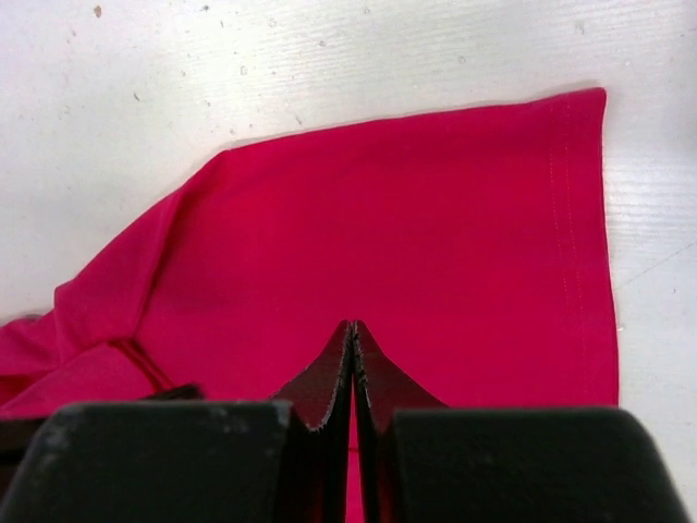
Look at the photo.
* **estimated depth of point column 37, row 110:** 28.2 cm
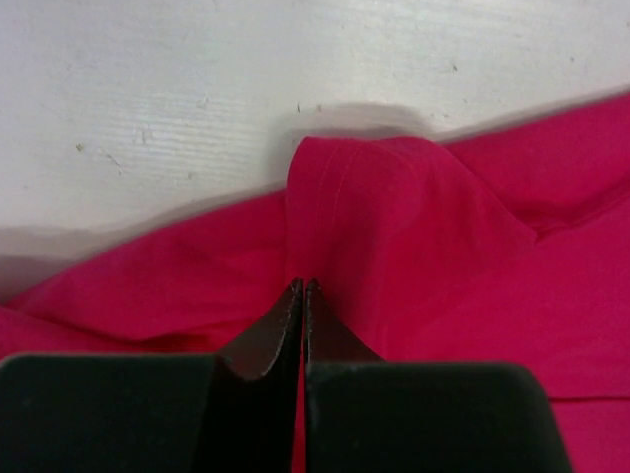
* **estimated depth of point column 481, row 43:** 13.8 cm
